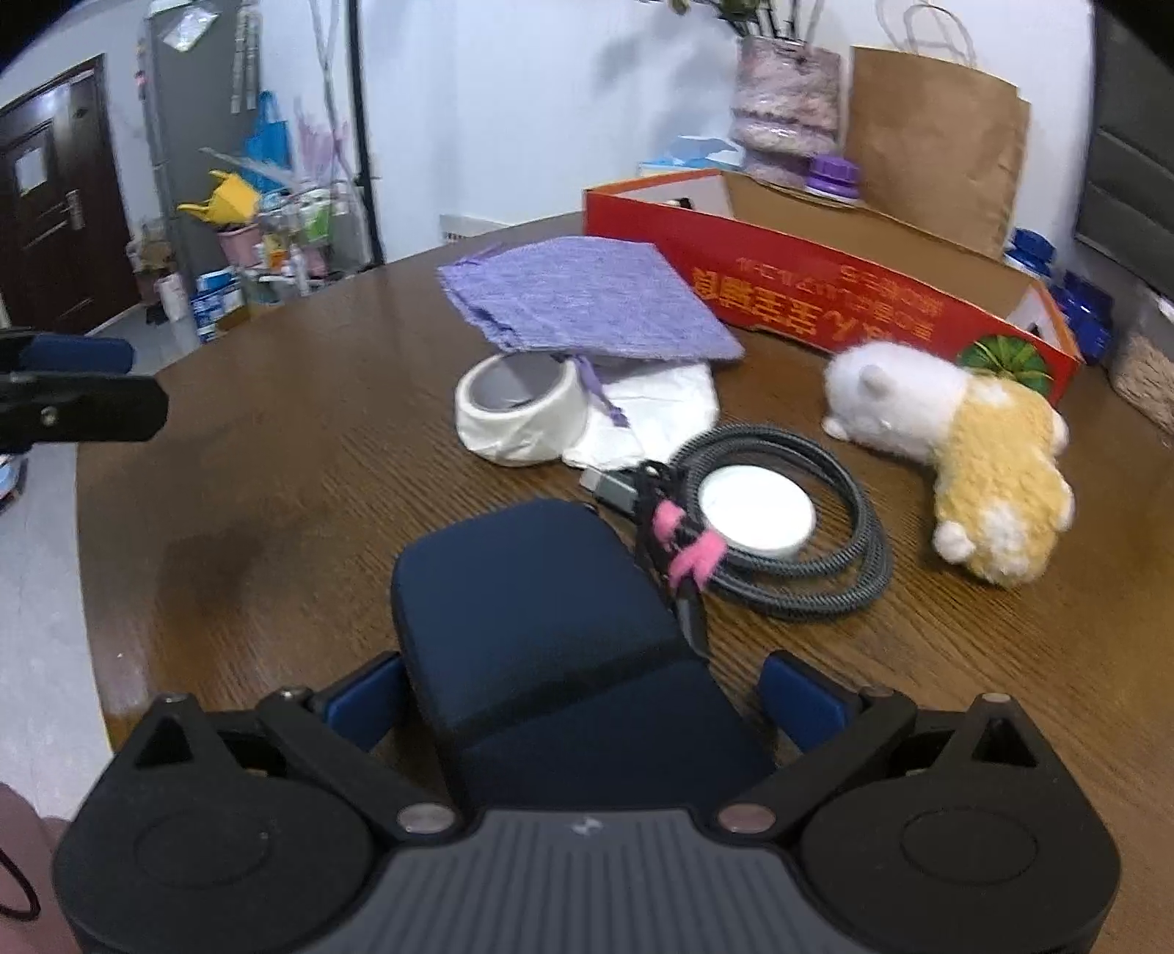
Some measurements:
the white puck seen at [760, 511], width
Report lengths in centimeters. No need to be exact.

About 4 centimeters.

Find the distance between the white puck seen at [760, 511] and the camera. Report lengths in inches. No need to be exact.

About 7 inches.

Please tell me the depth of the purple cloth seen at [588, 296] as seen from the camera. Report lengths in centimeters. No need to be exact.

About 25 centimeters.

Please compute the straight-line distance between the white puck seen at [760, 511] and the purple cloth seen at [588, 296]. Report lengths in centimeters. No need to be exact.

About 14 centimeters.

